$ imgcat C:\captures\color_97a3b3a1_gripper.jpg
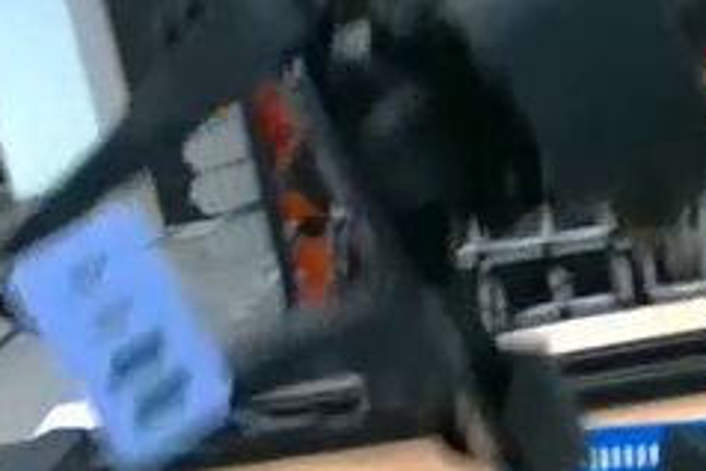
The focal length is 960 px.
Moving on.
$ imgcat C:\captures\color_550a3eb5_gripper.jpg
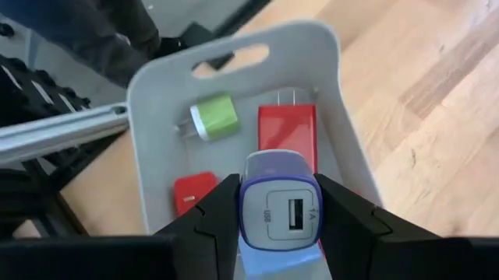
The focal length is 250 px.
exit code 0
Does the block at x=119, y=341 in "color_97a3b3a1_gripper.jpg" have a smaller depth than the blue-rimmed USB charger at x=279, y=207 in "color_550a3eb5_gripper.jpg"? No.
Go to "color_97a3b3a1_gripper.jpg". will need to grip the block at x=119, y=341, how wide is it Roughly 28 mm.
